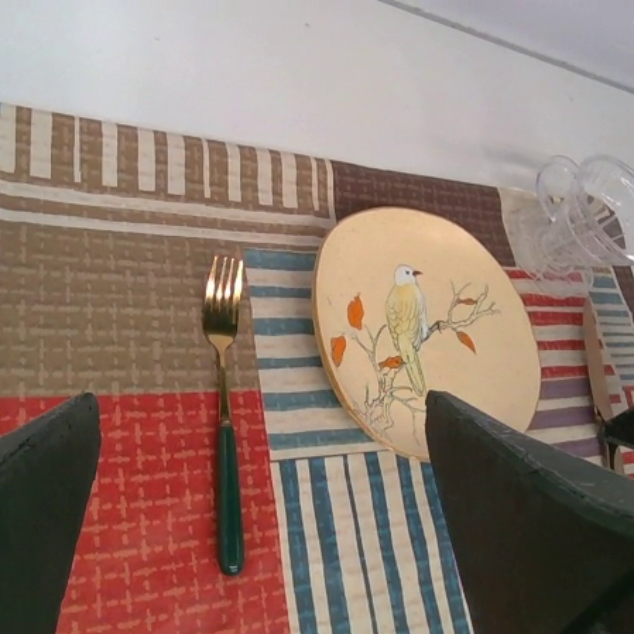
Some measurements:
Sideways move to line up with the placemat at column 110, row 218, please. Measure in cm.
left by 9.9 cm

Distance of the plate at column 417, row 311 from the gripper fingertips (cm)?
29.7 cm

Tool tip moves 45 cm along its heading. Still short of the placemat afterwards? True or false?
false

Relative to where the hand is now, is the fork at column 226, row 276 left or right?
left

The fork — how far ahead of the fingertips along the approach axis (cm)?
18.8 cm

